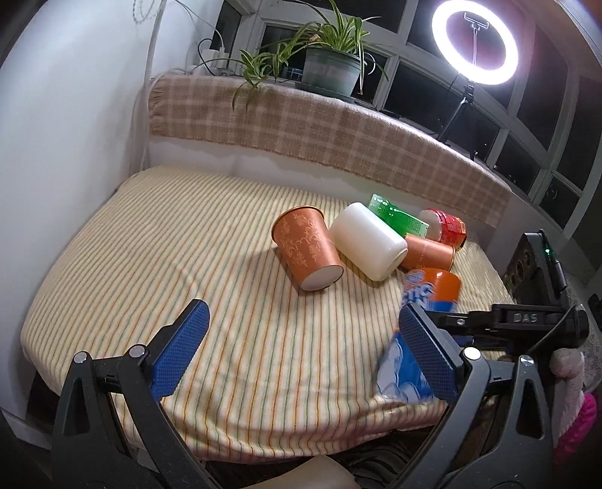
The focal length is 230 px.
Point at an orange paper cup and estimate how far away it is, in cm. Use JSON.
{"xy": [300, 233], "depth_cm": 25.8}
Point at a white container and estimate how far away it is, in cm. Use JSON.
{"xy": [358, 233], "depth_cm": 29.5}
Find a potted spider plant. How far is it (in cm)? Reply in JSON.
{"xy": [335, 63], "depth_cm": 39.1}
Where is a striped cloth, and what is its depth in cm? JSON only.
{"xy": [278, 377], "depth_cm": 17.7}
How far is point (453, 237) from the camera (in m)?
0.36
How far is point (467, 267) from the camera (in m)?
0.40
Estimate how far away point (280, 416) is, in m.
0.15
